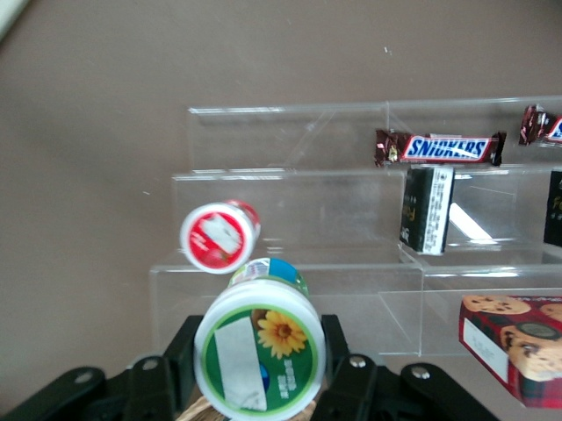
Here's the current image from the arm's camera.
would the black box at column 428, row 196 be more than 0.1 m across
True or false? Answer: False
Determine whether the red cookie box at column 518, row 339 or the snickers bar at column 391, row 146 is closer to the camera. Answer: The red cookie box
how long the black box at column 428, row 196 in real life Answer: About 0.072 m
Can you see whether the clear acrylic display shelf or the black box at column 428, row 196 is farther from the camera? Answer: The clear acrylic display shelf
